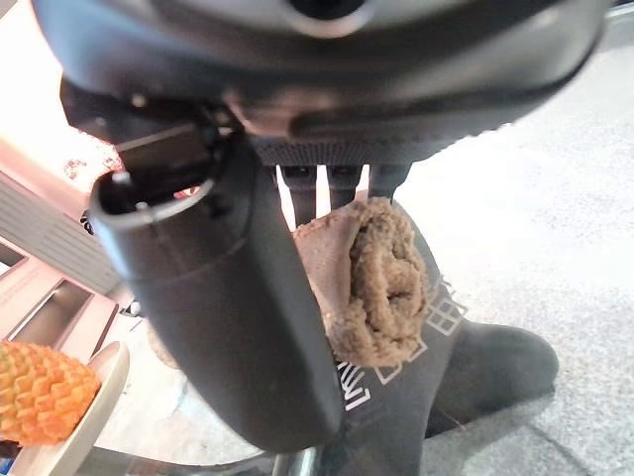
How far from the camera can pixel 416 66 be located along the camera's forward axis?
1.73 inches

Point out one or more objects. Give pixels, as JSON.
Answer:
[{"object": "cloth", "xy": [377, 284]}]

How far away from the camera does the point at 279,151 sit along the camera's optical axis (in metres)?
0.07

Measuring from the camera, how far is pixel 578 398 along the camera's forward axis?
34.1cm

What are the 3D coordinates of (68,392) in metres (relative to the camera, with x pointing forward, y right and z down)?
(0.312, -0.254, 0.153)

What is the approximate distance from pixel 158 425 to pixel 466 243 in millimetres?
1057

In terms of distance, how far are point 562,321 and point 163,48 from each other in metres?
0.52

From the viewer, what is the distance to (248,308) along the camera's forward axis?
63 mm

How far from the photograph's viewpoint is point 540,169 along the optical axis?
61.0 centimetres

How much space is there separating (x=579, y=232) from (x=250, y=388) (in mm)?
585

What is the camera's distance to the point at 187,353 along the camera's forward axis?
0.222ft

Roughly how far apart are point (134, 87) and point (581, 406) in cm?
48.4

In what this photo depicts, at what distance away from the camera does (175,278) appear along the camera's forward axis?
0.182 ft

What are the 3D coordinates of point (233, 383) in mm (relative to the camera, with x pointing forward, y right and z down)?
(74, -20, 34)

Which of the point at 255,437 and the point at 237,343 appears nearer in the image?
the point at 237,343

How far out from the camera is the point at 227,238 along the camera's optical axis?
0.06m

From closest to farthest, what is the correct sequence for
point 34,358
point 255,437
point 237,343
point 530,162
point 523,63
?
1. point 523,63
2. point 237,343
3. point 255,437
4. point 34,358
5. point 530,162

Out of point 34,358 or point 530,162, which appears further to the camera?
point 530,162
